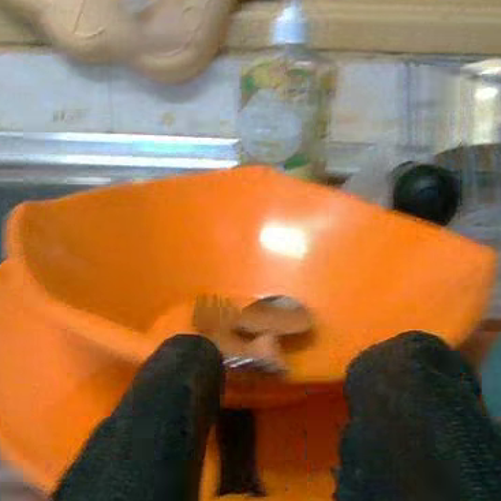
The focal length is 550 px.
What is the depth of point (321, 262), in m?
0.300
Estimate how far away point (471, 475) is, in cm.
6.3
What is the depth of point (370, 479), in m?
0.081
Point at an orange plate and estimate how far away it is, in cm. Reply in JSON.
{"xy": [112, 258], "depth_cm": 27.0}
